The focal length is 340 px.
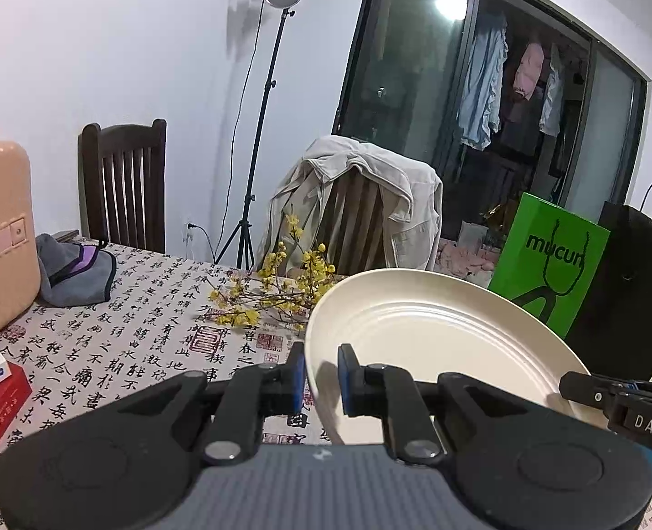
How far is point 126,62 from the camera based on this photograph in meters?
0.68

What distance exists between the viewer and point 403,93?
1.84m

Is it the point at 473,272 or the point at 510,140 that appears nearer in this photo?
the point at 473,272

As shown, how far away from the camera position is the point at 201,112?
4.459 ft

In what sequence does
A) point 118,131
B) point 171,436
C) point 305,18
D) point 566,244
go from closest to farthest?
point 171,436 < point 566,244 < point 118,131 < point 305,18

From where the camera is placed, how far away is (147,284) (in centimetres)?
51.8

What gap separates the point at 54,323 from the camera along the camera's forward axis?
363mm

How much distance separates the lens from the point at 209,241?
5.823 ft

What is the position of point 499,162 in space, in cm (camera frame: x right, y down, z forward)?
(204.8, -121.1, 352.3)

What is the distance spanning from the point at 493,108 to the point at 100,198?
8.635ft

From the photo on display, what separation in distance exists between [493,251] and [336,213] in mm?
3149

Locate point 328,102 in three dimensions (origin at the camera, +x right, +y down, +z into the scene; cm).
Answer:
(1.3, -88.7, 171.8)

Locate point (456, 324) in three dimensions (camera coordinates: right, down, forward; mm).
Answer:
(92, 42, 225)

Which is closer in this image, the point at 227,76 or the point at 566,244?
the point at 566,244

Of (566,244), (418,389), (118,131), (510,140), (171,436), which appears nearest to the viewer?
(171,436)

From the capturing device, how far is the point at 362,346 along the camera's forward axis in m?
0.19

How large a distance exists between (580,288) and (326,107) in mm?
1589

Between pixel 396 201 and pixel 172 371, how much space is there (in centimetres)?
101.1

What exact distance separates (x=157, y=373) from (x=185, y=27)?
46.50 inches

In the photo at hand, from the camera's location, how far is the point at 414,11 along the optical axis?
5.291ft

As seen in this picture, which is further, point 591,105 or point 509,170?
point 509,170

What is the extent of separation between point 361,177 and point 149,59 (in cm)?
84.4

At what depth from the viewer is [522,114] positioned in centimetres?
284.7
